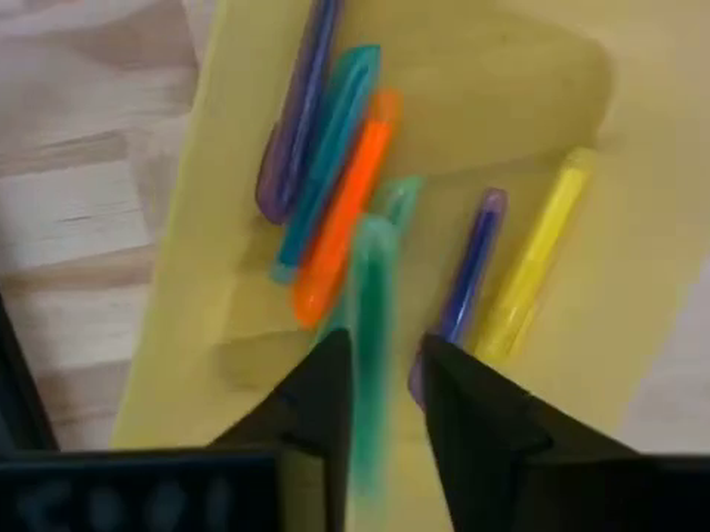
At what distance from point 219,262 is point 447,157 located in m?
0.09

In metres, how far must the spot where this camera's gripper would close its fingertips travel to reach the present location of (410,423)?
0.10

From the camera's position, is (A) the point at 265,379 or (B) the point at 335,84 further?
(A) the point at 265,379

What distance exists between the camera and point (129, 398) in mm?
199

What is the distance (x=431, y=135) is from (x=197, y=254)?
0.323 feet

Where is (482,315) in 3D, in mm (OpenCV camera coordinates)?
(50, 19, 188)

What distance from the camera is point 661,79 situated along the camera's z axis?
6.58 inches

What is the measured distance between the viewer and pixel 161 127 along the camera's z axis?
0.566ft

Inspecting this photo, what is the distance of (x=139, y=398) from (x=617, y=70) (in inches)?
8.75

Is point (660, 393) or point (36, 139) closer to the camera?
point (36, 139)

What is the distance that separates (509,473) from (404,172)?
5.12 inches

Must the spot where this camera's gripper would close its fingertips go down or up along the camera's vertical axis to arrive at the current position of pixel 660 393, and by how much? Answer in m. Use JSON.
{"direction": "down", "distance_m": 0.032}

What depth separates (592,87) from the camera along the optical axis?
0.550ft

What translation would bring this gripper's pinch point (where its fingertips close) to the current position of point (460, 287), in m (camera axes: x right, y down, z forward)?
(0.031, -0.012, 0.073)

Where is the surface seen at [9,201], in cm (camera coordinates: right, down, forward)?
(-13.2, -2.5, 18.0)

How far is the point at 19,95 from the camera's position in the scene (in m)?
0.17

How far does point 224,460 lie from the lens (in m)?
0.04

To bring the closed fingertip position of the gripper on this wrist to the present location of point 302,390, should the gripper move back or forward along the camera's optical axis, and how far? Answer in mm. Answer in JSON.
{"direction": "back", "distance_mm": 35}

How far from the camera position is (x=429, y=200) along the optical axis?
0.584ft

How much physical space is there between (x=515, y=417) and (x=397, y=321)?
121 millimetres

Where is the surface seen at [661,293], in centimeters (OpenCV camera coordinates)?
(11.9, 1.1, 18.5)

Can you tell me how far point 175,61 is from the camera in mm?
167

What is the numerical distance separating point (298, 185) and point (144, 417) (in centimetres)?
12.0

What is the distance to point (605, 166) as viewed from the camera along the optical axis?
17.4 centimetres

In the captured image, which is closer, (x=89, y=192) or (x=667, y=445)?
(x=89, y=192)
